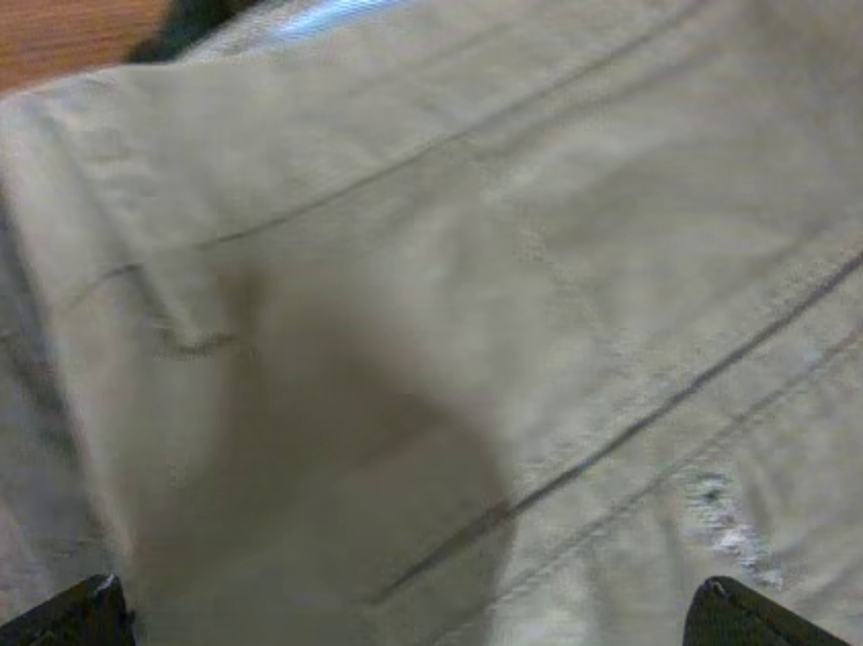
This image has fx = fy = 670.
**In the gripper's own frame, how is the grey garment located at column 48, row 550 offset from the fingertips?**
8.3 centimetres left, then 3.1 centimetres down, then 4.9 centimetres forward

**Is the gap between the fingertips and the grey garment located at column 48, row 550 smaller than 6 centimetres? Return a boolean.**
False

